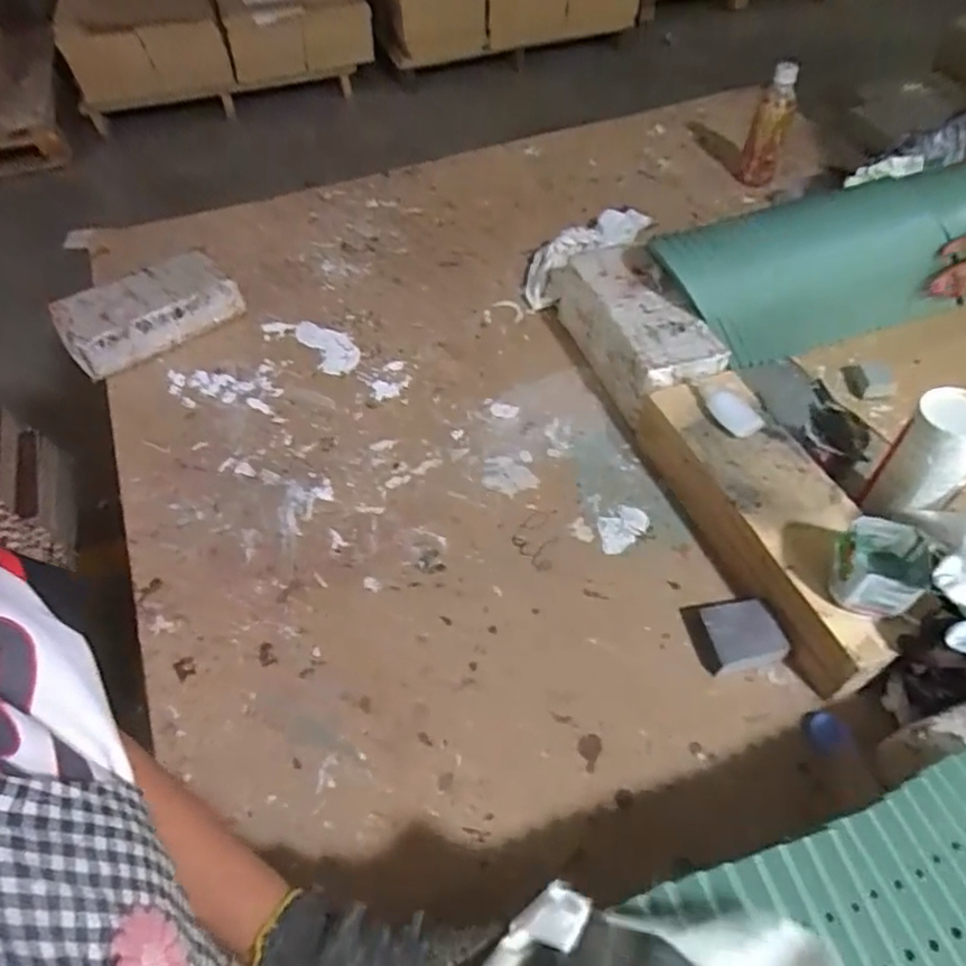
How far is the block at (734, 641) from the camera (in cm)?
62.9
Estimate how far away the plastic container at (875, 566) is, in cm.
57.0
